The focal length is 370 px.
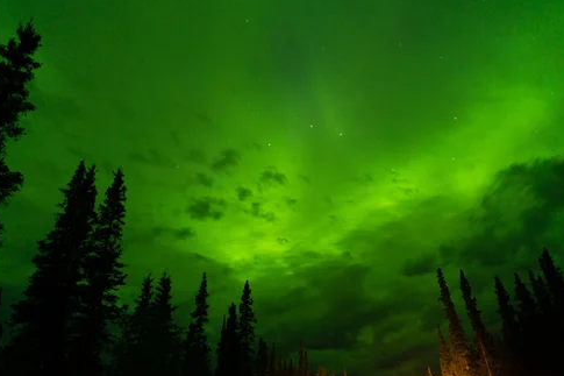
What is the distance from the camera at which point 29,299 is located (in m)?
22.5

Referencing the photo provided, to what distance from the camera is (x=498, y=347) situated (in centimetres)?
6226

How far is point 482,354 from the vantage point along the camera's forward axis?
53.1 meters

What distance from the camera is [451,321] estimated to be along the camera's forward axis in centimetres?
6631

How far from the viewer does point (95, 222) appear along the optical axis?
2566cm

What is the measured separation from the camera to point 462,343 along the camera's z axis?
63.7m

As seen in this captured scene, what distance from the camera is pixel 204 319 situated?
5517 centimetres

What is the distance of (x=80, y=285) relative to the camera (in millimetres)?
22264

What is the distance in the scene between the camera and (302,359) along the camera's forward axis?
63822 mm
